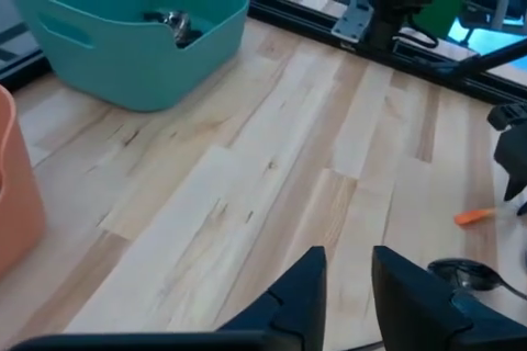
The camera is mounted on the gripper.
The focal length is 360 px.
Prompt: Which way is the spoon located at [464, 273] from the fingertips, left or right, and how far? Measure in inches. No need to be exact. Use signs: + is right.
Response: +6

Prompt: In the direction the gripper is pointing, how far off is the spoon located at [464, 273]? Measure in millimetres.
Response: 219

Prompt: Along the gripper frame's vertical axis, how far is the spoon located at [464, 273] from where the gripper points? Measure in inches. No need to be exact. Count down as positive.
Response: +5

